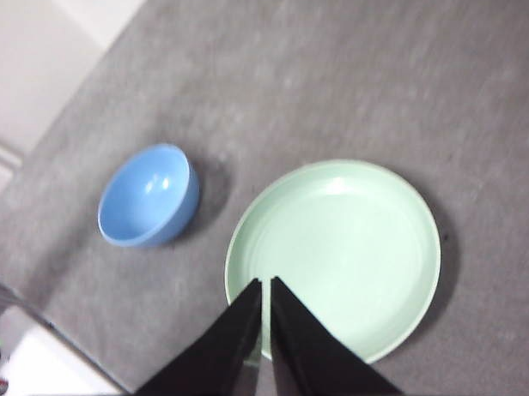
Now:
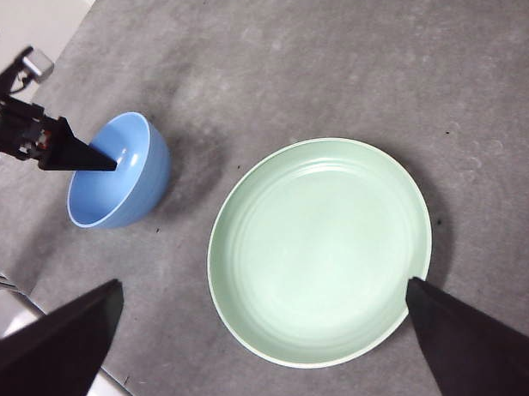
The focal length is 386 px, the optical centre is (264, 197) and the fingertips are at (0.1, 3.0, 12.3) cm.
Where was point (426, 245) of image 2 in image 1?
[435, 258]
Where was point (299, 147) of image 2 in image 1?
[312, 170]
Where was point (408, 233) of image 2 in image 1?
[417, 247]
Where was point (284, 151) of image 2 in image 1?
[298, 173]
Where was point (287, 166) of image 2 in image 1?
[300, 187]
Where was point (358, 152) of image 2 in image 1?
[368, 174]
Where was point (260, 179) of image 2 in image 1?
[275, 199]
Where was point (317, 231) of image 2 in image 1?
[329, 247]
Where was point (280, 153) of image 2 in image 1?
[294, 175]
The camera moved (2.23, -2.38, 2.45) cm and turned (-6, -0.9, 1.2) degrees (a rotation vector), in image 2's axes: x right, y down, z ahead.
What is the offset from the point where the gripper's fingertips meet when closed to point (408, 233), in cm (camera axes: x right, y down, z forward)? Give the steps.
In image 1: (417, 247)
Lens distortion: small
Corrected for the turn = (417, 247) rotated by (6, 0.9, -1.2) degrees = (423, 203)
Parallax in y = 203 - 233 = -30 px
Pixels from centre = 203 - 197 = 6 px
Depth = (focal length * move down - pixels from centre * move ahead) / parallax = (386 * (-2.38) - 6 * 2.45) / (-30) = (-918.68 - 14.7) / (-30) = -933.38 / (-30) = 31.1 cm
Right of the camera = (x - centre x) * depth / focal length = (408 - 264) * 31.1 / 386 = 11.6 cm
Down from the camera = (y - centre y) * depth / focal length = (233 - 197) * 31.1 / 386 = 2.9 cm
Offset = (right, down, depth) - fingertips = (11.6, 2.9, 31.1) - (0.1, 3.0, 12.3) = (11.5, -0.1, 18.8) cm
Is that point where the fingertips would close? no
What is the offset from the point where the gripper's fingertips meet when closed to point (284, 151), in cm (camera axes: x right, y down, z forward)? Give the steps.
In image 1: (298, 173)
Lens distortion: small
Corrected for the turn = (298, 173) rotated by (6, 0.9, -1.2) degrees = (304, 131)
Parallax in x = 304 - 284 = 20 px
Pixels from centre = 304 - 264 = 40 px
Depth = (focal length * move right - pixels from centre * move ahead) / parallax = (386 * 2.23 - 40 * 2.45) / 20 = (860.78 - 98) / 20 = 762.78 / 20 = 38.1 cm
Right of the camera = (x - centre x) * depth / focal length = (284 - 264) * 38.1 / 386 = 2.0 cm
Down from the camera = (y - centre y) * depth / focal length = (151 - 197) * 38.1 / 386 = -4.5 cm
Offset = (right, down, depth) - fingertips = (2.0, -4.5, 38.1) - (0.1, 3.0, 12.3) = (1.9, -7.5, 25.8) cm
Is that point where the fingertips would close? no
